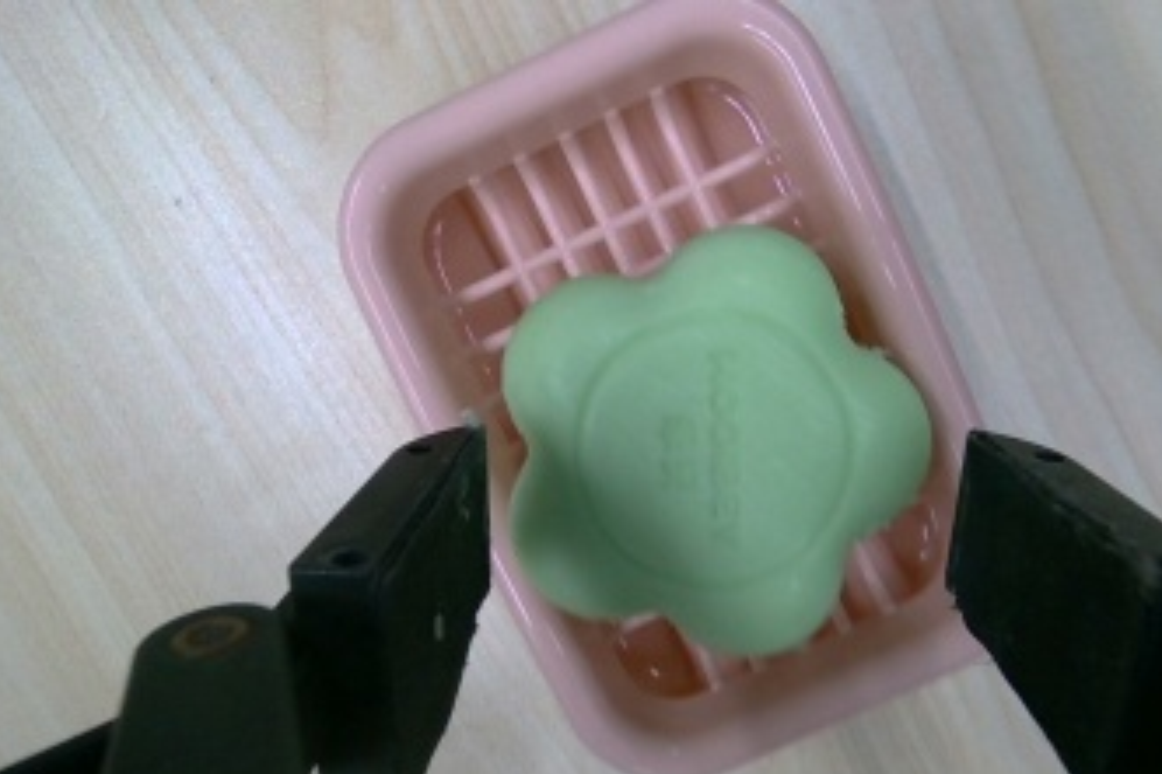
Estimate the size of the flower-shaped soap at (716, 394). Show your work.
Real size ≈ 6.0 cm
Edge pixels: (708, 237), (729, 649)
Apparent size = sqrt((729 - 708)^2 + (649 - 237)^2) = 413 px
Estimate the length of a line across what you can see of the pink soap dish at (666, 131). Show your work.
Real size ≈ 12.1 cm
Edge pixels: (536, 61), (836, 721)
Apparent size = sqrt((836 - 536)^2 + (721 - 61)^2) = 725 px
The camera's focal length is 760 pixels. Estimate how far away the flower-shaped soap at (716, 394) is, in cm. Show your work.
Distance = focal length * real size / apparent size = 760 * 6.0 / 413 = 11.0 cm
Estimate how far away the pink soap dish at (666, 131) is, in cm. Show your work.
Distance = focal length * real size / apparent size = 760 * 12.1 / 725 = 12.7 cm
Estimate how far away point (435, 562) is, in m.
0.078
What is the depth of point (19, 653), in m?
0.166
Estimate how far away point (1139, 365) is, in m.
0.156
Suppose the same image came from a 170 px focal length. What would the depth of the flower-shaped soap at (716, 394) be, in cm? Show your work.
Distance = focal length * real size / apparent size = 170 * 6.0 / 413 = 2.5 cm
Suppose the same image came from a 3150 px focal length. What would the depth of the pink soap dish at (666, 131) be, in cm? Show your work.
Distance = focal length * real size / apparent size = 3150 * 12.1 / 725 = 52.6 cm
